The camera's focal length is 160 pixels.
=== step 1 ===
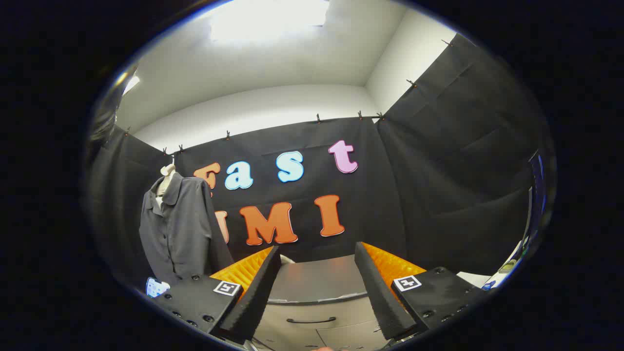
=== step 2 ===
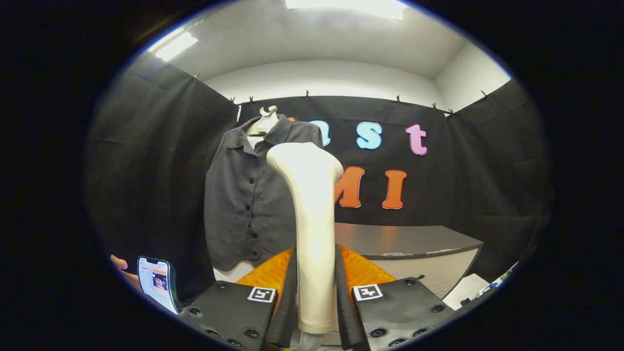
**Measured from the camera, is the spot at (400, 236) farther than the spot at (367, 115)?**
No

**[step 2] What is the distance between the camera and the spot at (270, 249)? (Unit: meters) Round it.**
0.4

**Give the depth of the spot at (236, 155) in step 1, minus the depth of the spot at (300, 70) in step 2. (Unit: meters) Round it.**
-0.5

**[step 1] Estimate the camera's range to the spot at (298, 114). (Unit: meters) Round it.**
1.8

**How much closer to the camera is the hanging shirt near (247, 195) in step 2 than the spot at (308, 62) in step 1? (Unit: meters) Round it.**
1.0

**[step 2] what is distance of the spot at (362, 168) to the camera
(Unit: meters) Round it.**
1.1

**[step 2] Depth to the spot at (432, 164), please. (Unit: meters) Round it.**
1.0

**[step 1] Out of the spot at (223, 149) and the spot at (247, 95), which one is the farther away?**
spot at (247, 95)

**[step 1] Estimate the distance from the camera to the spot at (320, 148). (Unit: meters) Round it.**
1.2

